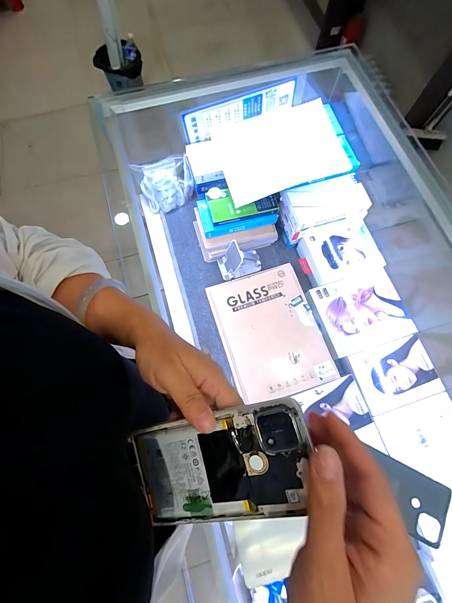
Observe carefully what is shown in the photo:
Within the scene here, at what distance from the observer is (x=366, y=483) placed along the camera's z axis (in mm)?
153

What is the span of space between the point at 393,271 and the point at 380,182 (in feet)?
0.738

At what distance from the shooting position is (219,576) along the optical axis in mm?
313

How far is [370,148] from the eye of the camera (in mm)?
674

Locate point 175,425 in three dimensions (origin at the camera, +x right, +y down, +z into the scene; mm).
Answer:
(-39, 97, 209)

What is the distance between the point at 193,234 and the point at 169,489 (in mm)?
640

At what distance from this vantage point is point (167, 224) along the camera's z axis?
2.478 ft

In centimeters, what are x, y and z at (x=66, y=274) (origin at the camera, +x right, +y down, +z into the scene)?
(-16.2, -2.8, 27.1)

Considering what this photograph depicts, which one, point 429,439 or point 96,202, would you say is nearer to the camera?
point 429,439

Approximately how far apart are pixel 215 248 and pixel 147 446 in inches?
21.21

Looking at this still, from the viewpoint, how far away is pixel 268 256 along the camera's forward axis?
74.1 centimetres

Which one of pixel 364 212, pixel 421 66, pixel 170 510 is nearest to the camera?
pixel 170 510

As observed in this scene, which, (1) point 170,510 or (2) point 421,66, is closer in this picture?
(1) point 170,510

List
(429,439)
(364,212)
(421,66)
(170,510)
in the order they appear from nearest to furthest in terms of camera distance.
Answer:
1. (170,510)
2. (429,439)
3. (364,212)
4. (421,66)

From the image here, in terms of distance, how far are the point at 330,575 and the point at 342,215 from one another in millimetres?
671

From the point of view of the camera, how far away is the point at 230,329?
0.607 m

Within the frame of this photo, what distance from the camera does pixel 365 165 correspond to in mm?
674

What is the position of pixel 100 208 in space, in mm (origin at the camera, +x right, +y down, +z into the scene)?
(-872, -644, 1853)

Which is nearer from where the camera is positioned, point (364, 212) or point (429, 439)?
point (429, 439)

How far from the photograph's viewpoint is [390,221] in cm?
68.1

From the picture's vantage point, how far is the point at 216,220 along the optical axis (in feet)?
2.194

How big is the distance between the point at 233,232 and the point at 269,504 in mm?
600

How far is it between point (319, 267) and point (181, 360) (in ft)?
1.828
